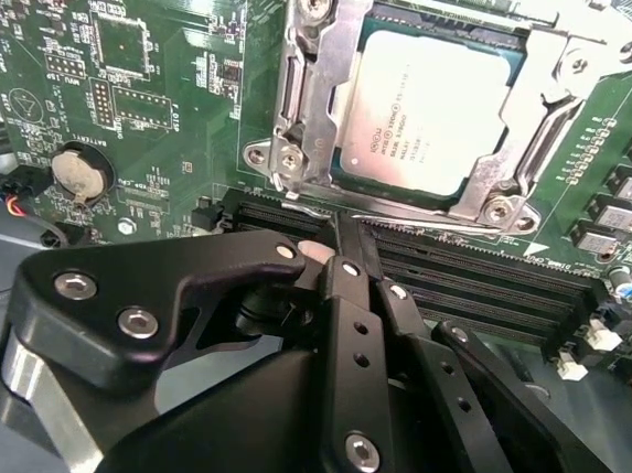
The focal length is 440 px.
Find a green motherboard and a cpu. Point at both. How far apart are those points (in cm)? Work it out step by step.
Green motherboard: at (164, 66), depth ≈ 13.7 cm
Cpu: at (427, 105), depth ≈ 12.2 cm
Difference in the image plane ≈ 8.1 cm
Depth difference = 13.7 - 12.2 = 1.5 cm
Straight-line distance = √(difference in the image plane² + depth difference²) = √(8.1² + 1.5²) = 8.2 cm
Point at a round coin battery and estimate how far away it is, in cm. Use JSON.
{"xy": [78, 172], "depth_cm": 16.2}
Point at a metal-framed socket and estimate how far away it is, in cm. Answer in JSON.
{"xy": [297, 99], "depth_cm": 13.0}
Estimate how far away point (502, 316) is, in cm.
17.7
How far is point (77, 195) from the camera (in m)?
0.169
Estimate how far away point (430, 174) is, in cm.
13.6
